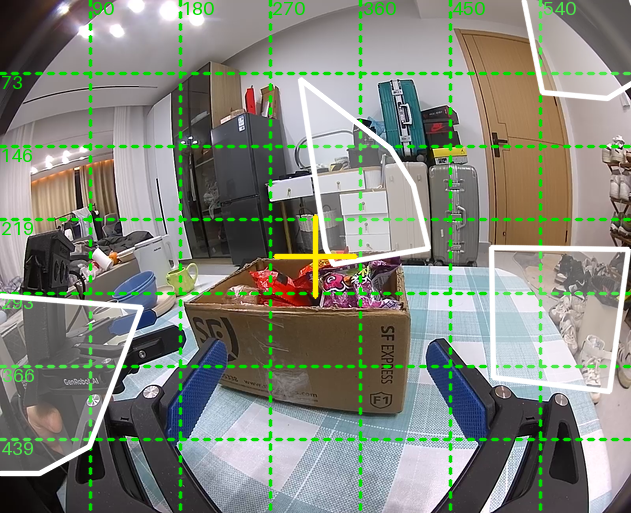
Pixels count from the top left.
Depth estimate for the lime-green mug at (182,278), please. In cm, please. 82
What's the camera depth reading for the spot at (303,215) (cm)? 210
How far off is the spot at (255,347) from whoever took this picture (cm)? 20
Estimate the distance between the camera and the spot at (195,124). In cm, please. 218
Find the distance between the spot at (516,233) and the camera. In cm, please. 178
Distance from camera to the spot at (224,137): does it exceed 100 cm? yes
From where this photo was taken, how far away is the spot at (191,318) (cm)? 21
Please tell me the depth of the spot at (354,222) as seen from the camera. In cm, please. 197
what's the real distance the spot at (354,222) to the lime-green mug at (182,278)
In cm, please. 146
